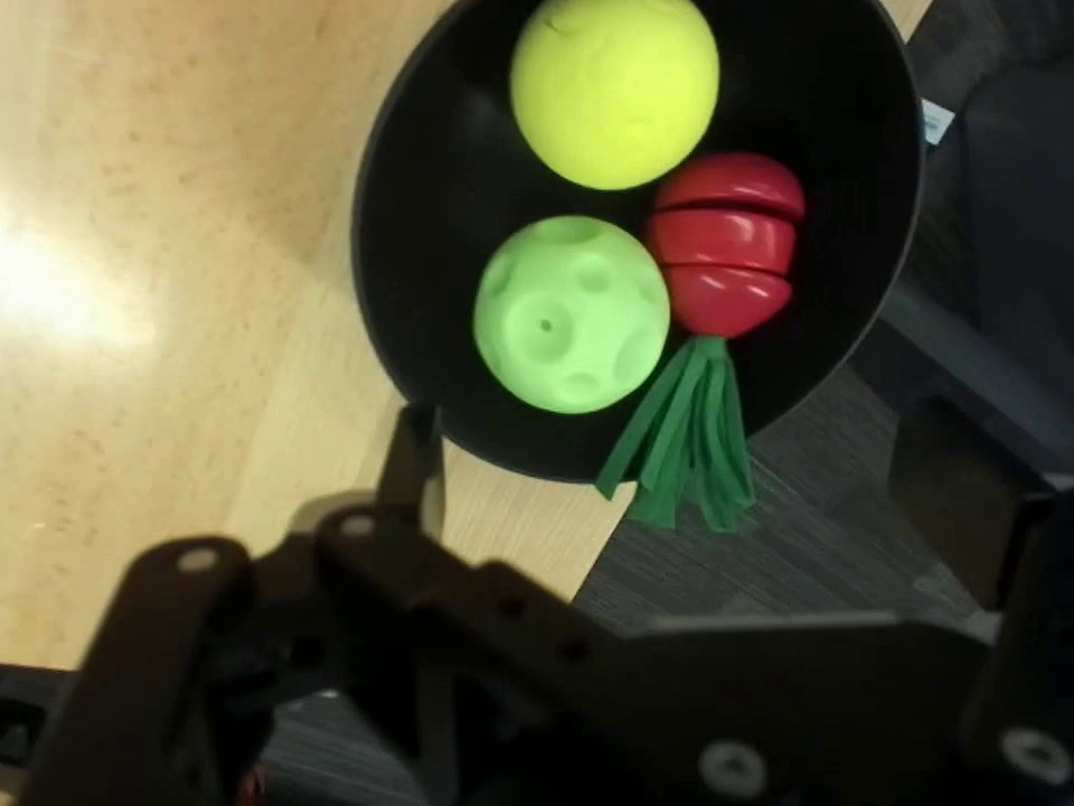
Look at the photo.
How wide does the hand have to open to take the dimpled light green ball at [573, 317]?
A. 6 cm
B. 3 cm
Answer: A.
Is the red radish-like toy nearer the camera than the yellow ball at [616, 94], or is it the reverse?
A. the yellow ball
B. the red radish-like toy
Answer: A.
